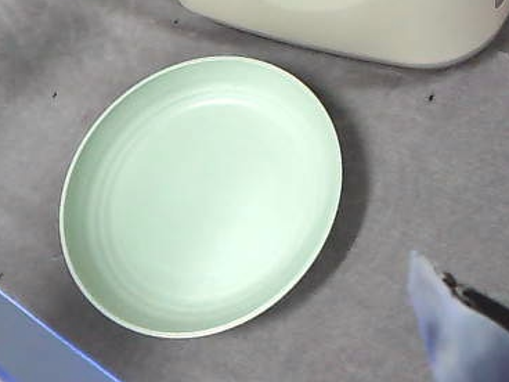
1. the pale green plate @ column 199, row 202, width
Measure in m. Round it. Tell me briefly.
Measured across, the pale green plate @ column 199, row 202 comes to 0.20 m.
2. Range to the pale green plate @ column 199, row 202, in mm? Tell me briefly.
The camera sees the pale green plate @ column 199, row 202 at a depth of 426 mm.
